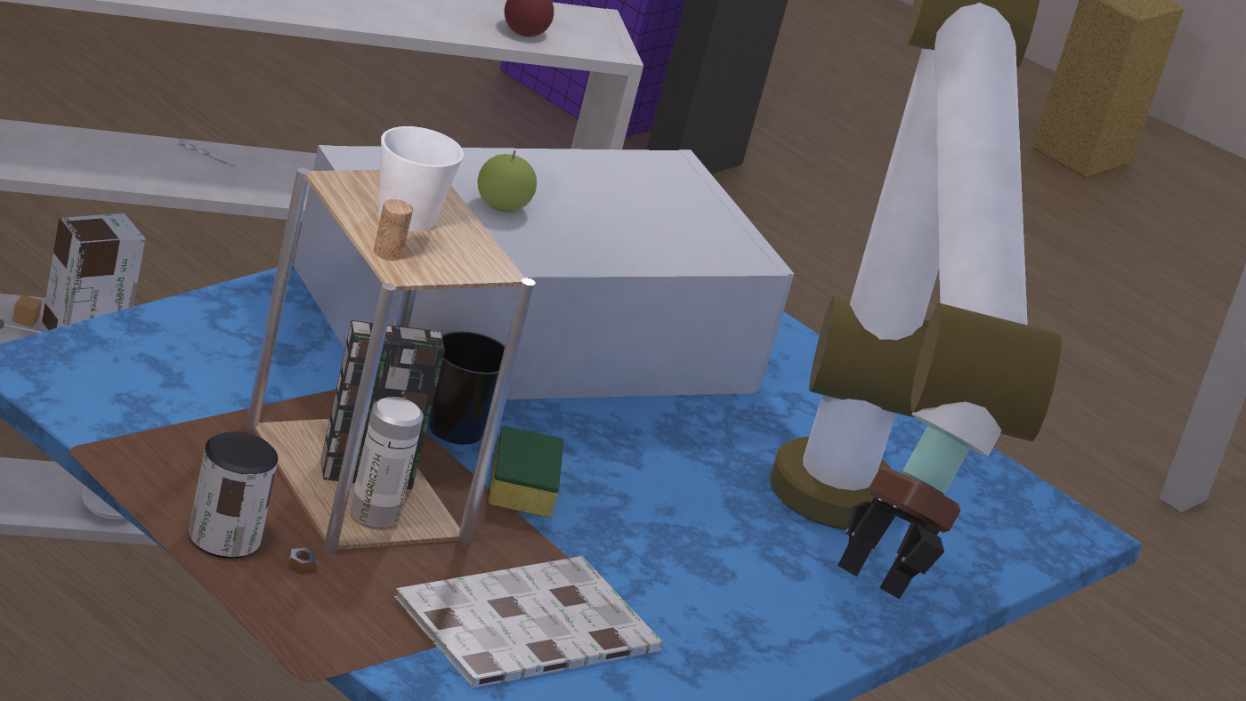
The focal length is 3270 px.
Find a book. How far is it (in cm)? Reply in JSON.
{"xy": [527, 621], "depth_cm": 330.5}
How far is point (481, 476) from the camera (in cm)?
338.1
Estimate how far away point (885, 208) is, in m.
3.513
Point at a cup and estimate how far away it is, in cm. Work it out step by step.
Location: (417, 171)
Edge pixels: (380, 163), (448, 191)
Size in pixels = √((448 - 380)² + (191 - 163)²) = 74 px
True size ≈ 7.4 cm
Distance = focal length · true size / size in pixels = 3270 · 7.4 / 74 = 327.0 cm
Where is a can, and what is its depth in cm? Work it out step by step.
Location: (232, 495)
Edge pixels: (220, 557), (245, 432)
Size in pixels = √((245 - 220)² + (557 - 432)²) = 127 px
True size ≈ 12.8 cm
Distance = focal length · true size / size in pixels = 3270 · 12.8 / 127 = 329.6 cm
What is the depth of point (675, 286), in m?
3.706
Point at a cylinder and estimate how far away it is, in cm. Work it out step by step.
Location: (392, 229)
Edge pixels: (386, 259), (399, 200)
Size in pixels = √((399 - 386)² + (259 - 200)²) = 60 px
True size ≈ 6.1 cm
Distance = focal length · true size / size in pixels = 3270 · 6.1 / 60 = 332.4 cm
